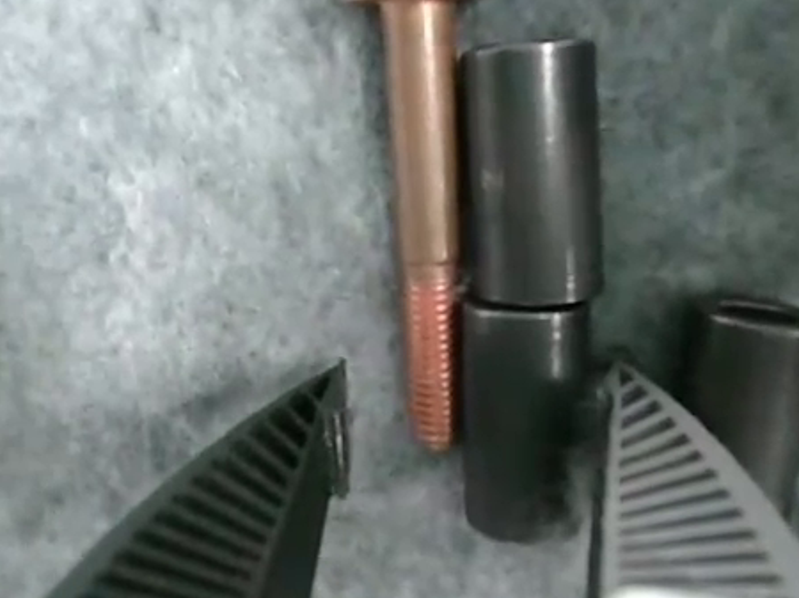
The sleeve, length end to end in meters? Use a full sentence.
From one end to the other, the sleeve is roughly 0.033 m.
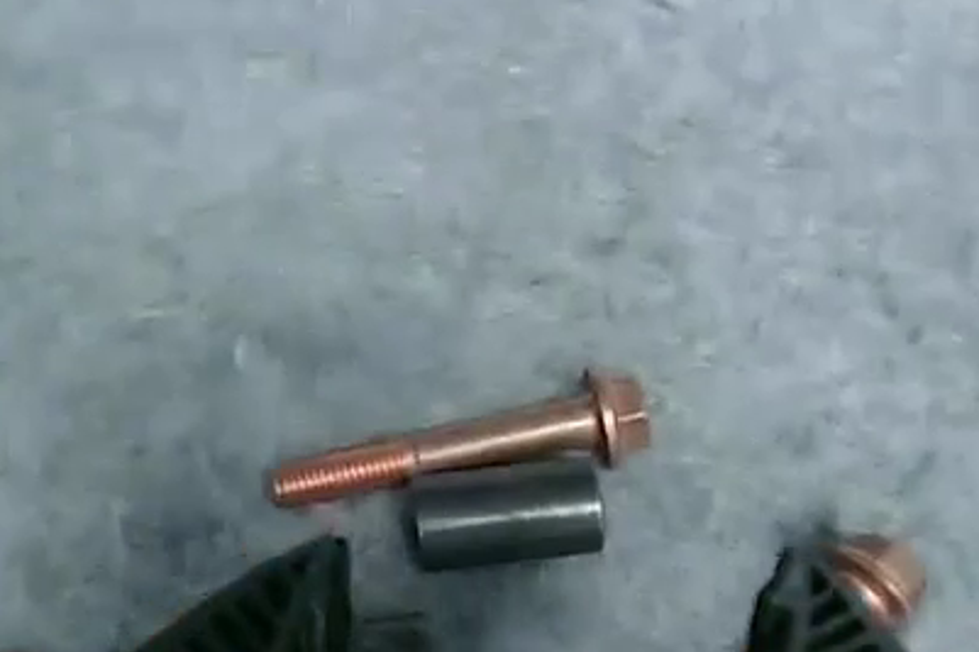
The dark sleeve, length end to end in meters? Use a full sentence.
From one end to the other, the dark sleeve is roughly 0.035 m.
